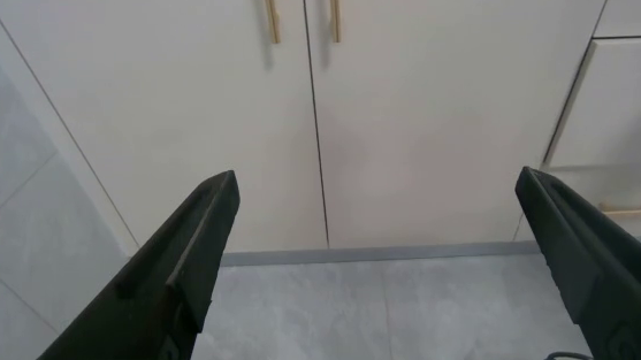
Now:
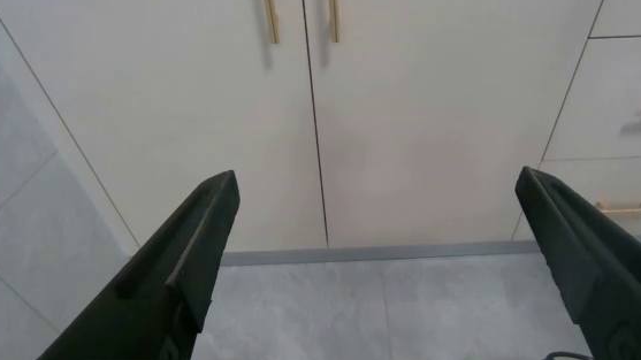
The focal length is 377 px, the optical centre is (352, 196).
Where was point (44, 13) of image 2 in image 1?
[43, 12]
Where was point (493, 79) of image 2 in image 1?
[495, 80]
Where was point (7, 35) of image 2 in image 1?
[6, 34]
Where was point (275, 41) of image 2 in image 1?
[276, 41]
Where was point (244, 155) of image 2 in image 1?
[244, 155]
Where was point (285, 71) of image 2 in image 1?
[286, 72]
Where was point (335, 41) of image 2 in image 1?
[336, 41]
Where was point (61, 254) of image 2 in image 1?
[61, 255]
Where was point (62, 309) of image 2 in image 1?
[62, 310]
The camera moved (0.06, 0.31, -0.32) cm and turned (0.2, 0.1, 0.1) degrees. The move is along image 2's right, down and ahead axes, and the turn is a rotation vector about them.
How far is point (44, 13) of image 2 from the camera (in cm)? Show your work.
In image 1: (43, 12)
Lens distortion: small
Without the rotation = (43, 12) rotated by (-0.2, -0.1, -0.1) degrees = (42, 14)
Disparity in x = 42 − 44 = -2 px, too small to triangulate
Depth ≈ 48.2 cm
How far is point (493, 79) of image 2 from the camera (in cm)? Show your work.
In image 1: (495, 80)
Lens distortion: small
Without the rotation = (495, 80) rotated by (-0.2, -0.1, -0.1) degrees = (494, 81)
Disparity in y = 81 − 79 = 2 px, too small to triangulate
Depth ≈ 59.7 cm
